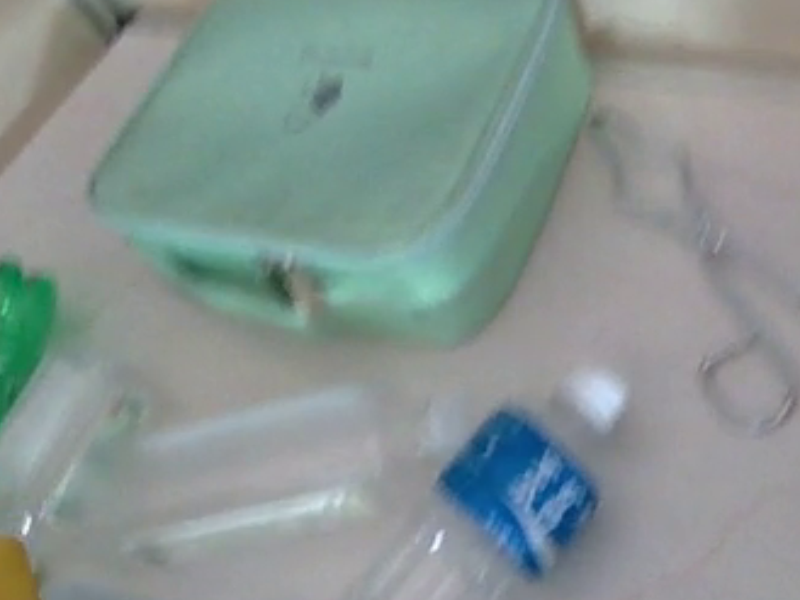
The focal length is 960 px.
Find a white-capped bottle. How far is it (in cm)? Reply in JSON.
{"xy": [511, 501], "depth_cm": 39.4}
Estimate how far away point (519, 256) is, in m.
0.527
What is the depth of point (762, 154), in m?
0.539
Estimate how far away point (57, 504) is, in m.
0.484
